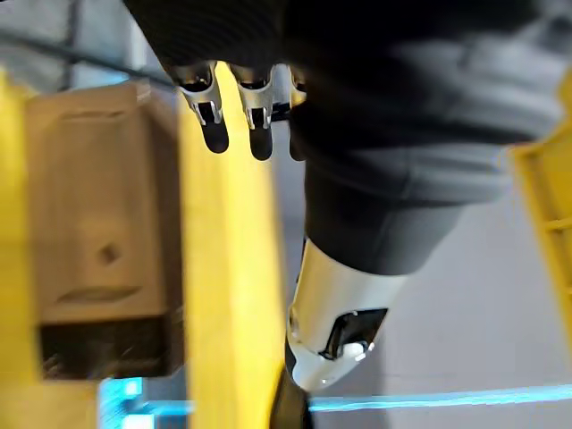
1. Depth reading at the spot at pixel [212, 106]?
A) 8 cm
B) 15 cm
B
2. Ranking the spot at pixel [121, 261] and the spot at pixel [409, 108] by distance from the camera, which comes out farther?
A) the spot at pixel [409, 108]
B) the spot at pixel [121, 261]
B
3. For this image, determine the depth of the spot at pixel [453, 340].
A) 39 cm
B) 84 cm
B
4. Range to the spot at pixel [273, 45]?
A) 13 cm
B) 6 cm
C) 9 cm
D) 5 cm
B
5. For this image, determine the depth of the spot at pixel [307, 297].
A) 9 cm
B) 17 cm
A
